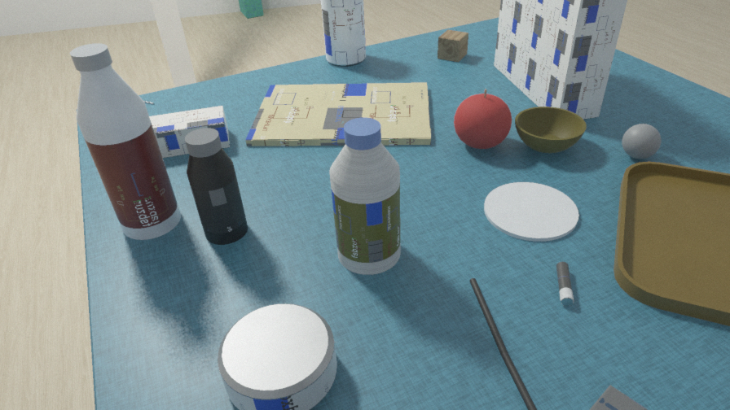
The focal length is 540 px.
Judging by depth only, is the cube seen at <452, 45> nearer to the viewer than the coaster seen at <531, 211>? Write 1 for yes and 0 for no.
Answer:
0
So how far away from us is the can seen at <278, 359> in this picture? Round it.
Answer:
0.38 m
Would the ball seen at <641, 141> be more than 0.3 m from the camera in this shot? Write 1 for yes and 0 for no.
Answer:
1
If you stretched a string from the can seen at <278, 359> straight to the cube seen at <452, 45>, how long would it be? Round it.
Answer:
0.63 m
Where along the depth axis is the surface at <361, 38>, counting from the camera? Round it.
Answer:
0.85 m
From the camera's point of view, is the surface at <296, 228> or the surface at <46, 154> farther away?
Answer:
the surface at <46, 154>
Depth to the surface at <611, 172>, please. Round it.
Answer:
0.61 m
